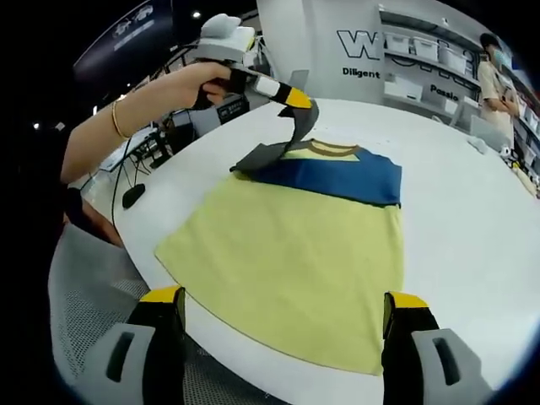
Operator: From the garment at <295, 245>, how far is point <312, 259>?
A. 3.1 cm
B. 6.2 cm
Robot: A
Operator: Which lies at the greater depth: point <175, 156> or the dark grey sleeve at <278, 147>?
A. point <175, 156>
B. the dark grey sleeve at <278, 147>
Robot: A
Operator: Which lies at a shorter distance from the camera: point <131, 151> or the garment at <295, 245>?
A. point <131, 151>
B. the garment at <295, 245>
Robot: B
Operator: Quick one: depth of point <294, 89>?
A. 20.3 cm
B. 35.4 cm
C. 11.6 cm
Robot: A
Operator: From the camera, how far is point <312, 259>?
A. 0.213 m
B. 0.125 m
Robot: A
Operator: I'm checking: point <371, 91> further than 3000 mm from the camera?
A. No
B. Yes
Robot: A
